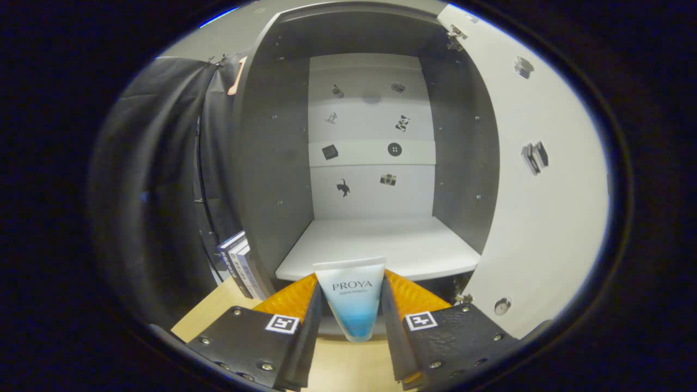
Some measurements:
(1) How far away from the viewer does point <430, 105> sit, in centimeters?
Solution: 13 cm
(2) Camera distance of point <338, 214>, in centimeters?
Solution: 16 cm
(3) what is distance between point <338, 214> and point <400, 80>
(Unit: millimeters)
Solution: 156 mm
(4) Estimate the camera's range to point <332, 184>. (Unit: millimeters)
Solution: 150 mm
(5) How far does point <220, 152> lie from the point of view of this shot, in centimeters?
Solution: 17 cm
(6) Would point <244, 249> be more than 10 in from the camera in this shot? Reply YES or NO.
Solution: NO
